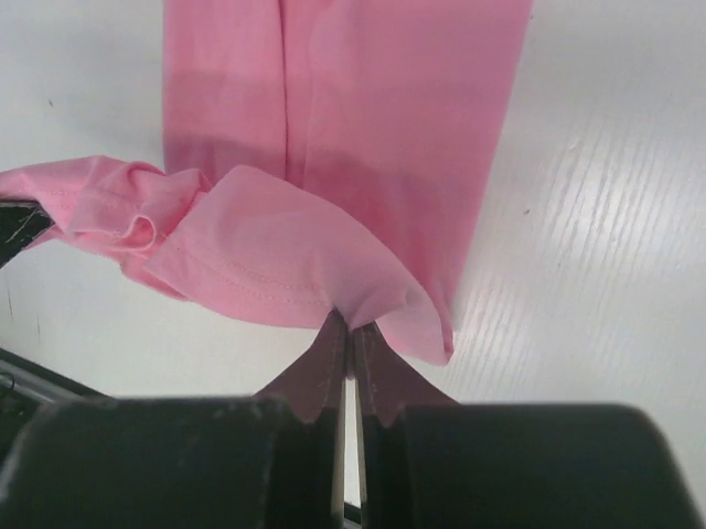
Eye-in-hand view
Operator: Please determine whether the pink cloth at pixel x=276, y=265 is closer to the camera than the surface at x=466, y=110.
Robot: Yes
Operator: How far off is the surface at x=663, y=360 from whoever took this picture? Round it.
Robot: Roughly 24 cm.
Operator: Which of the two, the surface at x=494, y=292 or the surface at x=658, y=445, is further from the camera?
Robot: The surface at x=494, y=292 is the more distant one.
Operator: What's the straight distance from the surface at x=466, y=110 over to the pink cloth at pixel x=276, y=265? Round it.
Robot: Somewhere around 16 cm.
Operator: Roughly how far is the surface at x=424, y=135 from the surface at x=163, y=34 in the actual scene? Round it.
Robot: About 21 cm, straight-line.
Operator: Checking: how far is the surface at x=464, y=158 from my camera right now? Round it.
Robot: Looks like 25 cm.
Operator: How much distance separates the camera from the surface at x=424, y=135? Round it.
Robot: That's 26 cm.
